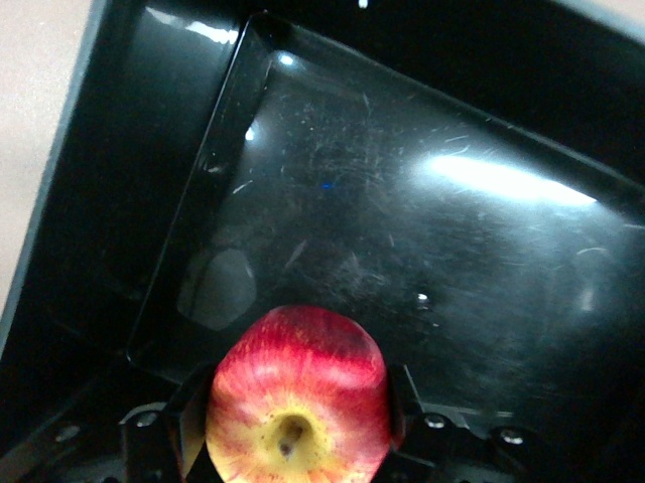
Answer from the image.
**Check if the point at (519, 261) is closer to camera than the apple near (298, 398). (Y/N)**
N

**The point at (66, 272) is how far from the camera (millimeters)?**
roughly 149 millimeters

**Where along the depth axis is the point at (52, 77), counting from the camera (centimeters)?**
roughly 21 centimeters

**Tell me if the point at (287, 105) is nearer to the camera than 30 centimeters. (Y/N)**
Y

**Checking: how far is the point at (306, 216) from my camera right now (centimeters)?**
roughly 22 centimeters

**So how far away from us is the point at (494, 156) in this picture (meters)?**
roughly 0.21 meters

